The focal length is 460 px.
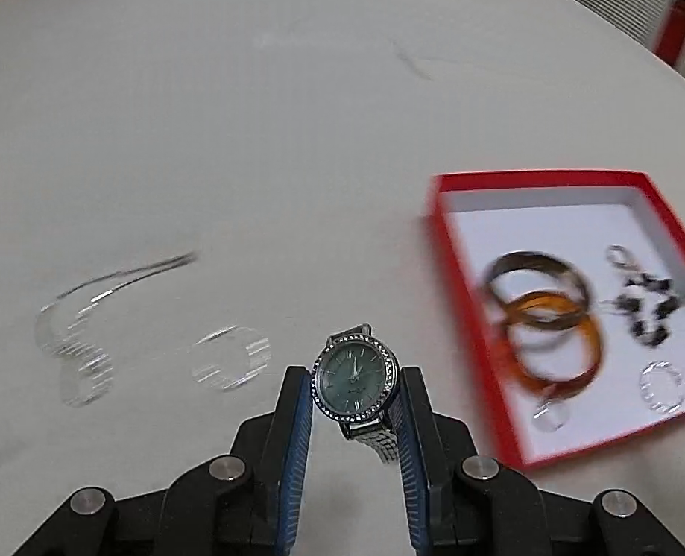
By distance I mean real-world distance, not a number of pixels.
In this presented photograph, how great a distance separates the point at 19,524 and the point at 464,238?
36.3 centimetres

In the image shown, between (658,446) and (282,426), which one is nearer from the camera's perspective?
(282,426)

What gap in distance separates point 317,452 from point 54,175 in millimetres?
352

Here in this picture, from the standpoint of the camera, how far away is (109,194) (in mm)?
356

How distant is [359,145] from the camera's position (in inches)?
15.77

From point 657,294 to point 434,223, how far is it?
193 mm

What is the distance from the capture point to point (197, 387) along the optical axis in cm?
25.9

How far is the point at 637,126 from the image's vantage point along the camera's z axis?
465 mm

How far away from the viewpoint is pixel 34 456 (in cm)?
22.1

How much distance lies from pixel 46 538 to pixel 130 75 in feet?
1.861

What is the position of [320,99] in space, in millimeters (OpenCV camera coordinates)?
(-23, -183, 447)

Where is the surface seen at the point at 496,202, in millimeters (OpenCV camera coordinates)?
(121, -59, 344)

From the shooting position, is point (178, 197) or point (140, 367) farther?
point (178, 197)

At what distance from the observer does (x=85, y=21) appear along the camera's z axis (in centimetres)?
62.6

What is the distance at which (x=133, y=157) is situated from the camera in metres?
0.387

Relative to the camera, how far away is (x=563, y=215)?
1.147 ft

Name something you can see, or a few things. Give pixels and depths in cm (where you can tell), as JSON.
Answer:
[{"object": "amber bangle", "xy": [555, 344]}, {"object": "white sheet", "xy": [194, 113], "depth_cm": 43.0}, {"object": "box", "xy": [537, 184], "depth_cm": 33.8}, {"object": "dark bangle", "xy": [537, 270]}, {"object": "twisted silver ring bracelet", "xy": [227, 359]}, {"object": "silver watch", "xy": [355, 387], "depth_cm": 12.3}]
